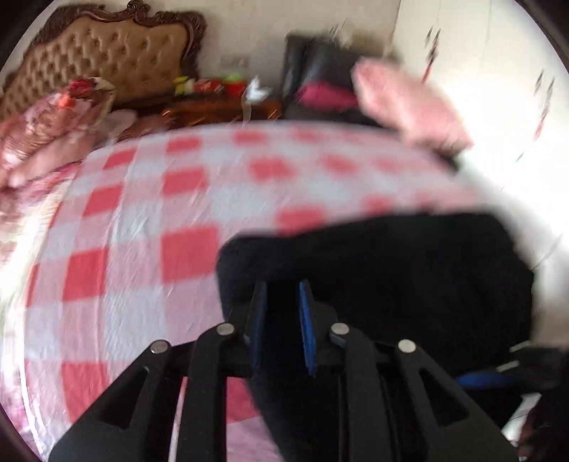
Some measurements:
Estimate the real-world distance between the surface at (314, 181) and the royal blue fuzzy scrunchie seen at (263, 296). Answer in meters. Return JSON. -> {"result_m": null}
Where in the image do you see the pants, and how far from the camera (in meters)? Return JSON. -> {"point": [391, 277], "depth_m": 0.151}
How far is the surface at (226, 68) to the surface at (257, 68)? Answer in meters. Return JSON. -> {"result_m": 0.196}
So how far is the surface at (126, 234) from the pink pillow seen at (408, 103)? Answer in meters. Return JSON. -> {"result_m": 1.033}
